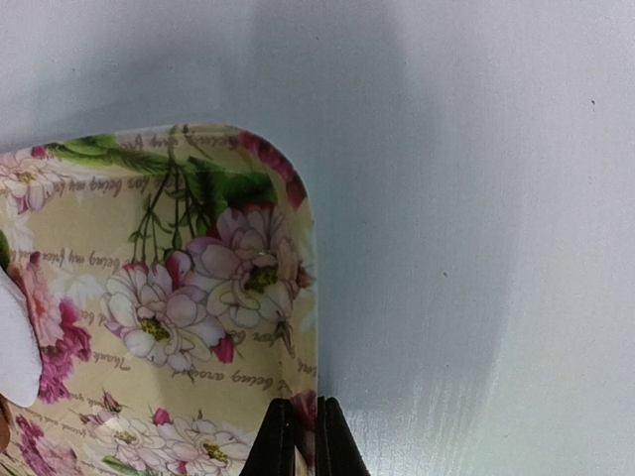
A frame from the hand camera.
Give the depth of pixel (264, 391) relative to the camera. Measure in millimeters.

96 millimeters.

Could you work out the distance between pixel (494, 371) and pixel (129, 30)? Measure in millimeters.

152 millimeters.

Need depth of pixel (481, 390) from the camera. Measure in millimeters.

91 millimeters.

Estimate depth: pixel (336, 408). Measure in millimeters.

82 millimeters.

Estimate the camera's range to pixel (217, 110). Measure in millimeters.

82 millimeters.

